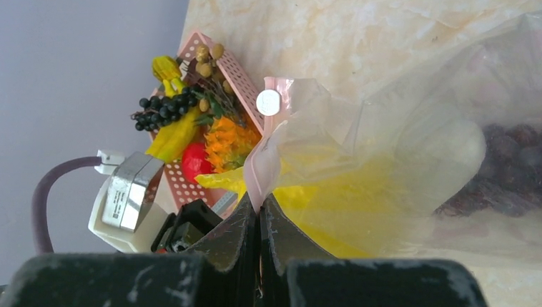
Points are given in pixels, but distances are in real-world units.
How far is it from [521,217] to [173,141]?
0.466 meters

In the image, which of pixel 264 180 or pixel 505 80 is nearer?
pixel 264 180

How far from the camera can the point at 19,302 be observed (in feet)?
0.097

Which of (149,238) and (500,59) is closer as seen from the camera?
(149,238)

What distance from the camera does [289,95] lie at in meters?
0.178

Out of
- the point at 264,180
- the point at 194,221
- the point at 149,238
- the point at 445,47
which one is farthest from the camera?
the point at 445,47

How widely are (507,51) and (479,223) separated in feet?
0.572

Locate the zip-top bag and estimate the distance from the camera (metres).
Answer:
[407, 122], 0.361 metres

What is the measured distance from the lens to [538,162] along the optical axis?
280 mm

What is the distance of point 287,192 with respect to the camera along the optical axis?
164 millimetres

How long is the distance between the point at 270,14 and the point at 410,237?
41.5 cm

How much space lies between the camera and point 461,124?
12.82 inches

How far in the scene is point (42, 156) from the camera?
1.967 ft

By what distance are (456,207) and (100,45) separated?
0.697 m

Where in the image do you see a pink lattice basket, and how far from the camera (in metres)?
(239, 75), 0.511 metres

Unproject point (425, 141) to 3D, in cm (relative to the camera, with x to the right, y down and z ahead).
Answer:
(17.1, -1.3, 34.2)

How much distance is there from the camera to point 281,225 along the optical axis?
0.324 feet

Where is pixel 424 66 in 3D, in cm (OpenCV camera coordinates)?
(17.8, -10.1, 35.8)

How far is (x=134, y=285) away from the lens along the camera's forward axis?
0.031 meters
